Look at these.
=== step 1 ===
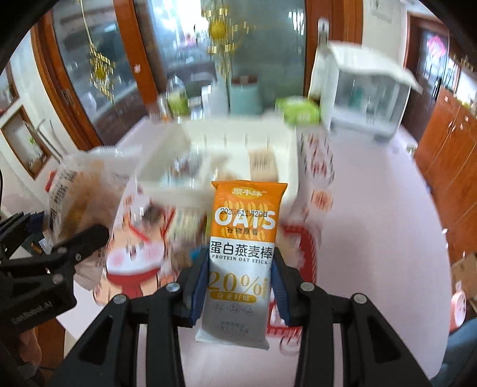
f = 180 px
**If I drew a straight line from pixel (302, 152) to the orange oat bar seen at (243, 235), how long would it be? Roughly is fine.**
About 42 cm.

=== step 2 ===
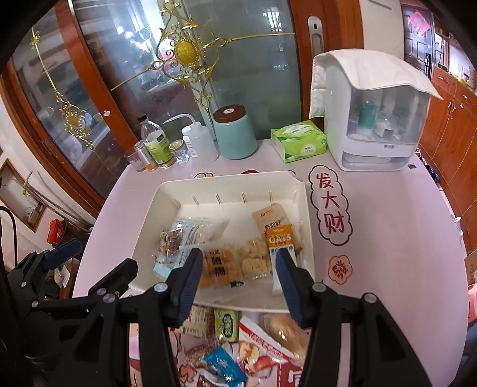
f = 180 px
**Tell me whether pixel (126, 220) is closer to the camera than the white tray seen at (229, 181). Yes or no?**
No.

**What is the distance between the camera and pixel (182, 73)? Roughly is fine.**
About 41 cm.

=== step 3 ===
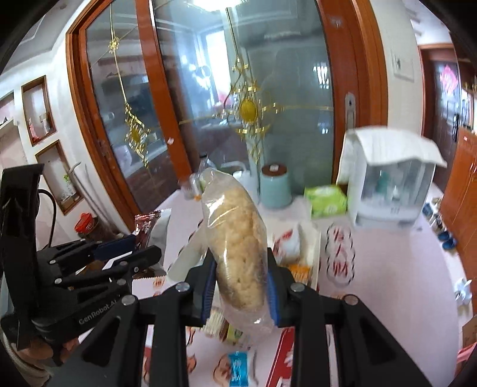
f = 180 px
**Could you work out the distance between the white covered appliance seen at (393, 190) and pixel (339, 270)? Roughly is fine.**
About 27 cm.

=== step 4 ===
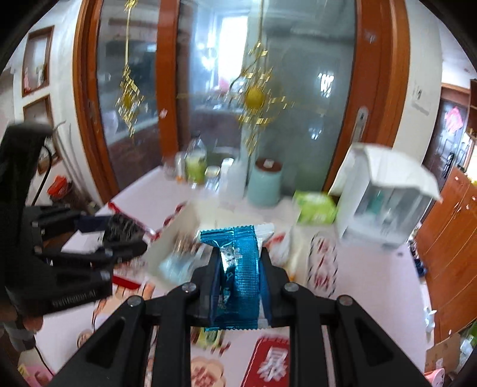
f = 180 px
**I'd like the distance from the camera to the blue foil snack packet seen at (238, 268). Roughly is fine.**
About 11 cm.

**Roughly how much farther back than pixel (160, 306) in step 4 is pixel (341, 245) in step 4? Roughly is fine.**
About 42 cm.

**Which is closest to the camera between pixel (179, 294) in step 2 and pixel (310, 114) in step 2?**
Pixel (179, 294) in step 2.

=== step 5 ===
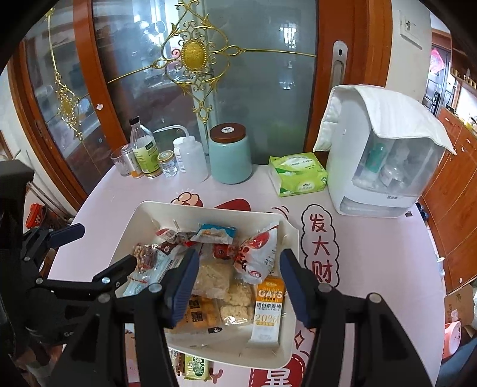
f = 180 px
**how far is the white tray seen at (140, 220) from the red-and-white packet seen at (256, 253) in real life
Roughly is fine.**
About 25 cm.

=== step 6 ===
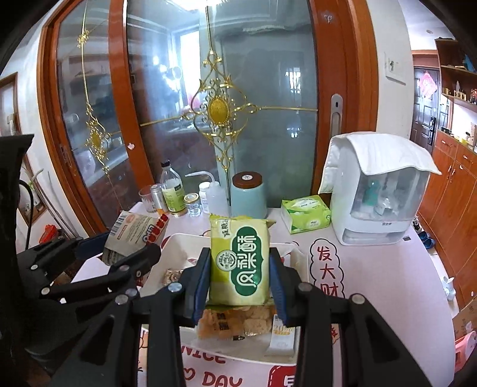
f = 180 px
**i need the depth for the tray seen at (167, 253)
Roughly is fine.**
About 40 cm.

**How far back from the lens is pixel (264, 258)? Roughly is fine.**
About 11 cm.

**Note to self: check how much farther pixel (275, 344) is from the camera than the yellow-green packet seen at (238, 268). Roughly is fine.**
About 14 cm.

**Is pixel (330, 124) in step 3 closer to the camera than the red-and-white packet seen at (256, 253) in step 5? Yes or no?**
No.

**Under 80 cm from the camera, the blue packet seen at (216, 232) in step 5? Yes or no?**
Yes.

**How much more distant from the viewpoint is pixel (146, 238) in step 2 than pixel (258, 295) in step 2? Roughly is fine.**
About 6 cm.

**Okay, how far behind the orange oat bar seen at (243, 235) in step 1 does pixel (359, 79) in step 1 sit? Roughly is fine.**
About 21 cm.

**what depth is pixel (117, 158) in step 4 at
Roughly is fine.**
About 95 cm.

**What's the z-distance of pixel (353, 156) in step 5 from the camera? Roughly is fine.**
About 28 cm.

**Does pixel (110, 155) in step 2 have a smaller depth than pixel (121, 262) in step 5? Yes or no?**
No.

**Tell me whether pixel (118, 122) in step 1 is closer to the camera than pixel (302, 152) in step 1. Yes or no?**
No.

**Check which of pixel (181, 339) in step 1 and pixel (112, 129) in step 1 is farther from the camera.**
Pixel (112, 129) in step 1.

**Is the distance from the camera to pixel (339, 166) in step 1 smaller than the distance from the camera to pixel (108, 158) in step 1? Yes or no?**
No.

